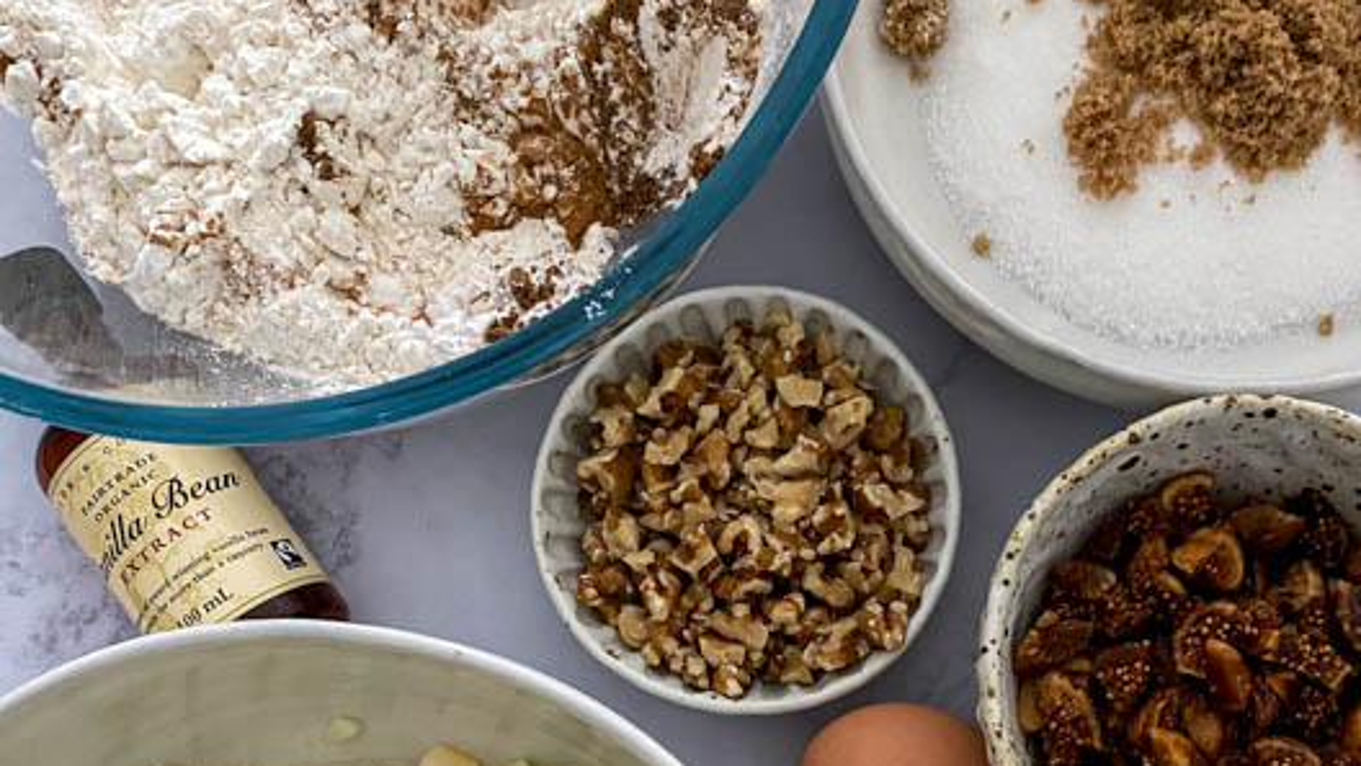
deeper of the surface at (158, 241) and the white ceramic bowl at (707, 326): The white ceramic bowl at (707, 326).
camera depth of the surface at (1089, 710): 614 millimeters.
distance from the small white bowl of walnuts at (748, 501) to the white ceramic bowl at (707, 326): 49 millimeters.
